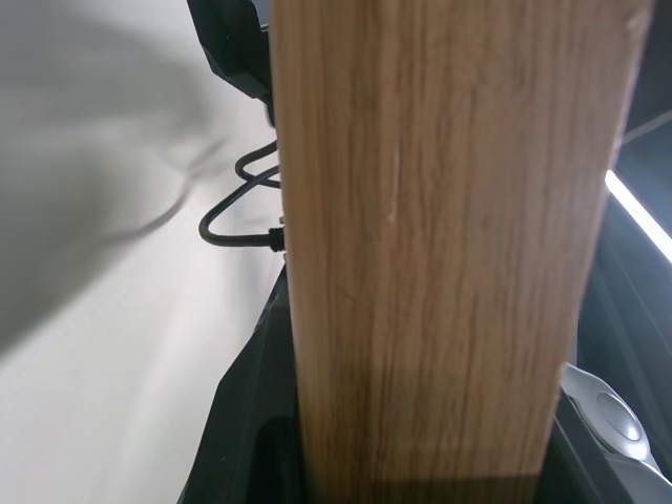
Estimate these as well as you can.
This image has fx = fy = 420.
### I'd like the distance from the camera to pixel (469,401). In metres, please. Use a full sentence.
Measured from the camera, pixel (469,401) is 0.052 metres away.

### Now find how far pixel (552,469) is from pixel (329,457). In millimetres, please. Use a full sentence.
In the real scene, pixel (329,457) and pixel (552,469) are separated by 31 millimetres, point to point.

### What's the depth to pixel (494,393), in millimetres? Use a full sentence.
Measured from the camera, pixel (494,393) is 52 millimetres away.

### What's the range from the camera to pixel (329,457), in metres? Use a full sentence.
Pixel (329,457) lies at roughly 0.056 metres from the camera.

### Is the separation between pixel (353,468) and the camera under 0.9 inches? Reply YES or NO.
NO

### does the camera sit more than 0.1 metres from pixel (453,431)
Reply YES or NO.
NO

